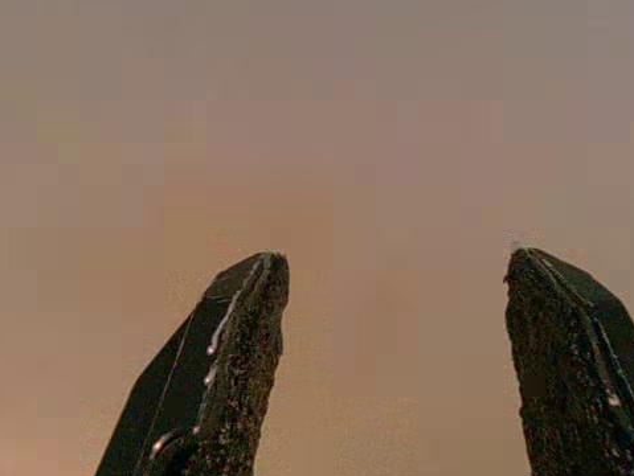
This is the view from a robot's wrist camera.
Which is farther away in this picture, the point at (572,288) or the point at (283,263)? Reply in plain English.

The point at (283,263) is further.

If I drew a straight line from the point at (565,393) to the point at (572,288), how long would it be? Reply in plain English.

It comes to 1.6 centimetres.

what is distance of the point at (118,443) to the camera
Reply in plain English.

Estimated at 7.1 centimetres.

